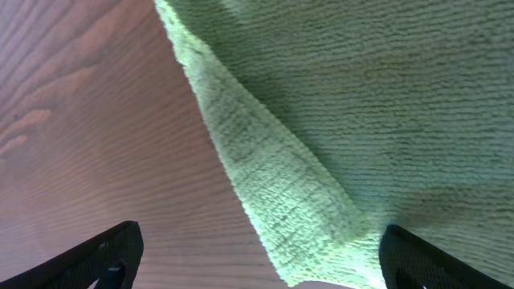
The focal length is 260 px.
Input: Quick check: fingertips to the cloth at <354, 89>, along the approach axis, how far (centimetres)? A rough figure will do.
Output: 2 centimetres more.
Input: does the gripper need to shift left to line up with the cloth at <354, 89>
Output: No.
